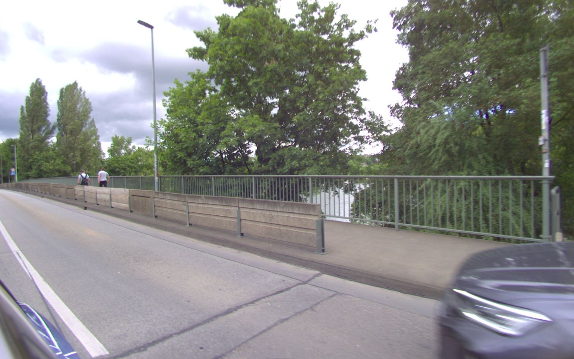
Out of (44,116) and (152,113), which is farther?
(44,116)

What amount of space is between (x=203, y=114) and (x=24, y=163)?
8850 centimetres

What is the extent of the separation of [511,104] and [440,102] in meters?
2.23

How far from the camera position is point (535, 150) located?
890 centimetres

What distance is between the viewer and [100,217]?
10.2 m

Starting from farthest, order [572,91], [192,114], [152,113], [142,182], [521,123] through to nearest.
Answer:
1. [142,182]
2. [152,113]
3. [192,114]
4. [521,123]
5. [572,91]

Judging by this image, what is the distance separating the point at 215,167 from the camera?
12835mm

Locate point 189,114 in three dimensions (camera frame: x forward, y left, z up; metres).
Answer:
(13.23, 4.11, 2.77)

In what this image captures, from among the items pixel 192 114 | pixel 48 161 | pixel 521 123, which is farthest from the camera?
pixel 48 161

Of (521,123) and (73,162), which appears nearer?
(521,123)

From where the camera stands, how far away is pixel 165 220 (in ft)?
28.0

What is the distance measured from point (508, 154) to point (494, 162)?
36 centimetres

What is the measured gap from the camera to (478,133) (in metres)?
8.92

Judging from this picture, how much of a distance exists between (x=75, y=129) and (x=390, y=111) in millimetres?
87596

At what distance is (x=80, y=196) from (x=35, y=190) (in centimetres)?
1645

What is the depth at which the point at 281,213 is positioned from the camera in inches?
220

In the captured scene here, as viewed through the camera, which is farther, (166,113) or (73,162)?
(73,162)

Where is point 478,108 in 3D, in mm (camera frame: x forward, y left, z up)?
(7072, -4645, 1616)

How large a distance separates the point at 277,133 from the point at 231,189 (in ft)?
9.27

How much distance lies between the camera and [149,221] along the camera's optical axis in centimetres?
869

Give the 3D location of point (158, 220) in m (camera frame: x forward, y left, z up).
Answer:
(8.51, 3.53, -1.16)

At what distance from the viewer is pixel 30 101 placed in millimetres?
77185

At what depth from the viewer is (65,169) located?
77.1m
